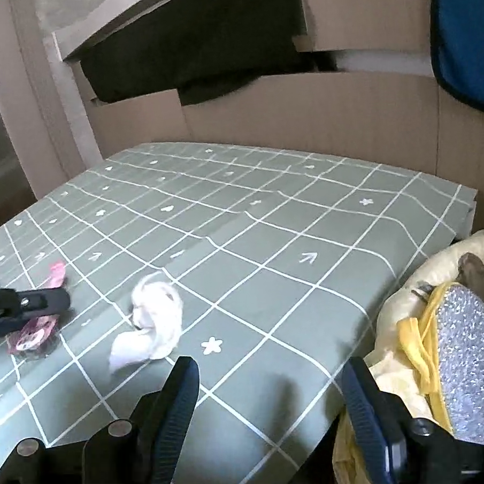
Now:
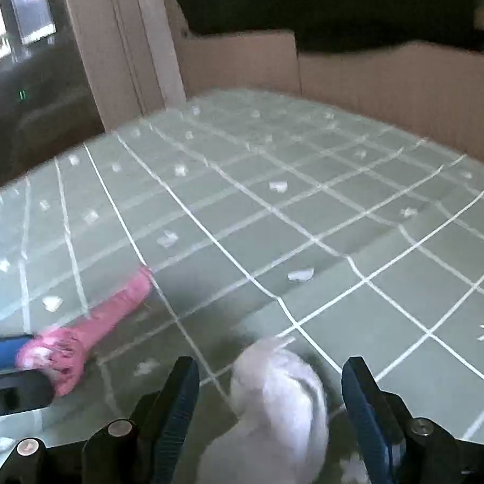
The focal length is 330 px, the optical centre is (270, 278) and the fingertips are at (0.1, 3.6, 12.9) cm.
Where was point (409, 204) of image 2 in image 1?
[258, 197]
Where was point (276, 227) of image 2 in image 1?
[164, 232]
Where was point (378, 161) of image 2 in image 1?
[242, 174]
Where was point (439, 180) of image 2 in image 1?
[286, 176]
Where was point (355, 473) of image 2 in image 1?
[212, 347]
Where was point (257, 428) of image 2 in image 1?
[147, 331]
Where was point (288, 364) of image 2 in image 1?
[159, 285]
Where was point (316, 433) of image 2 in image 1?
[175, 319]
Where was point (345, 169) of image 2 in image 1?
[216, 186]
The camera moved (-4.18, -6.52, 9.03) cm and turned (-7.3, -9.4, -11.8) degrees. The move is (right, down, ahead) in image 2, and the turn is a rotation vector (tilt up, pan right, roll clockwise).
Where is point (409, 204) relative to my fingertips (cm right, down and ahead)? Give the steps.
Same point in image 1: (258, 197)
Lens distortion: too large to triangulate
Estimated depth ≈ 22.9 cm
Right of the camera ≈ 10.6 cm
Down from the camera ≈ -5.6 cm
Offset = (right, down, depth) - fingertips = (10.6, -5.6, 22.9) - (0.1, 3.6, 12.9) = (10.5, -9.2, 10.0) cm
Would the fingertips close on that exact spot? no
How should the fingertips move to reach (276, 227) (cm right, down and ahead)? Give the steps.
Same point in image 1: (164, 232)
Lens distortion: small
With the camera's turn undone = (164, 232) rotated by (7.3, 9.4, 11.8) degrees = (234, 175)
Parallax in y = 175 - 227 = -52 px
Pixels from centre = 175 - 278 = -103 px
Depth = (focal length · move down - pixels from centre · move ahead) / parallax = (330 · (-6.52) - (-103) · 9.03) / (-52) = (-2151.6 - (-930.09)) / (-52) = -1221.51 / (-52) = 23.5 cm
Right of the camera = (x - centre x) · depth / focal length = (276 - 270) · 23.5 / 330 = 0.4 cm
Down from the camera = (y - centre y) · depth / focal length = (227 - 278) · 23.5 / 330 = -3.6 cm
Offset = (right, down, depth) - fingertips = (0.4, -3.6, 23.5) - (0.1, 3.6, 12.9) = (0.3, -7.2, 10.6) cm
Would the fingertips close on that exact spot? no
